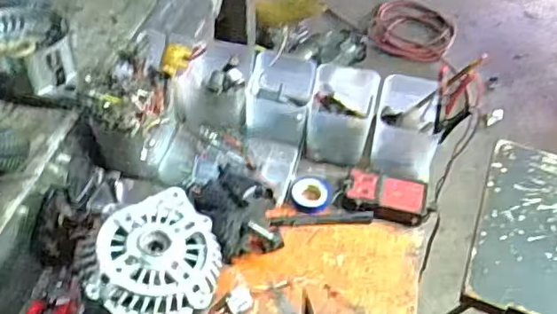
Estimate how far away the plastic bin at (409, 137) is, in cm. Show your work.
Edge pixels: (416, 77), (399, 177)
Actual size ≈ 14.2 cm
Apparent size = √((416 − 399)² + (177 − 77)²) = 101 px
Focal length ≈ 560 px
Depth = focal length × actual size ÷ apparent size = 560 × 14.2 ÷ 101 = 78.7 cm
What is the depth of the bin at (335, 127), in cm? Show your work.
Edge pixels: (351, 67), (331, 164)
Actual size ≈ 14.1 cm
Apparent size = √((351 − 331)² + (164 − 67)²) = 99 px
Depth = focal length × actual size ÷ apparent size = 560 × 14.1 ÷ 99 = 79.8 cm
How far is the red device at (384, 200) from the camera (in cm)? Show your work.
Edge pixels: (343, 188), (425, 205)
Actual size ≈ 11.1 cm
Apparent size = √((425 − 343)² + (205 − 188)²) = 84 px
Depth = focal length × actual size ÷ apparent size = 560 × 11.1 ÷ 84 = 74.0 cm
